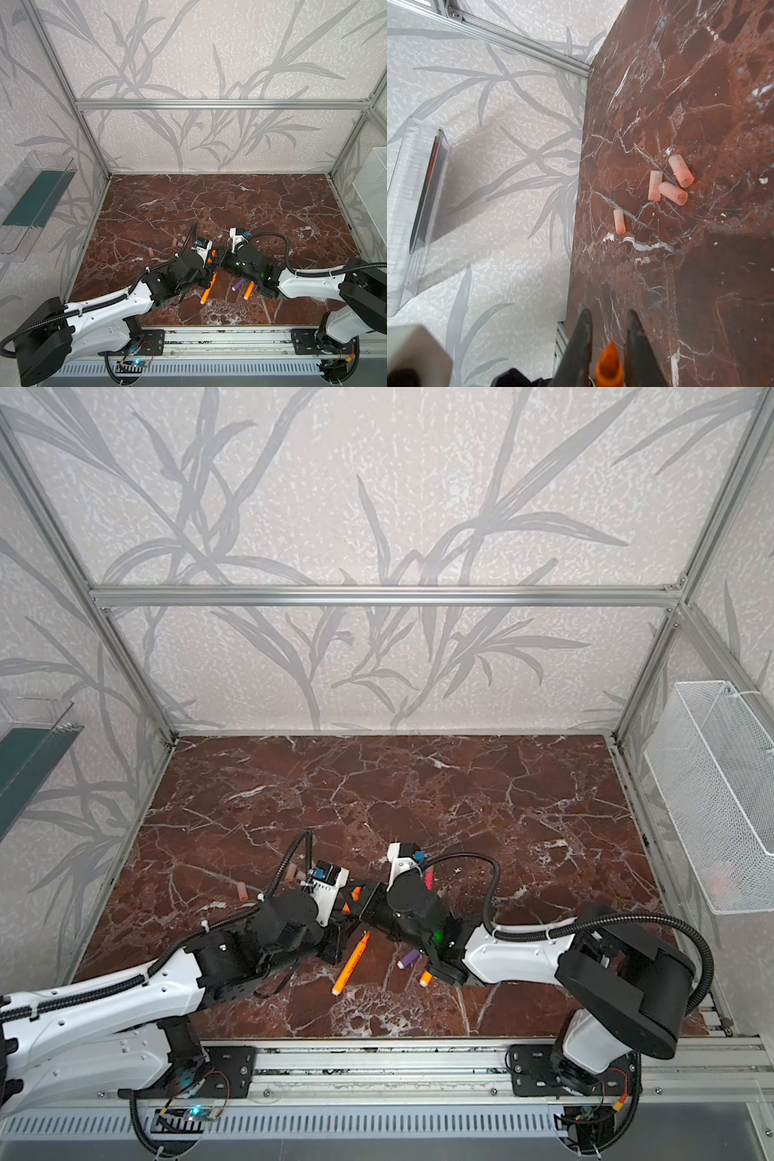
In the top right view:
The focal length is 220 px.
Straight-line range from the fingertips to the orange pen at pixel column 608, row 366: 31 millimeters.
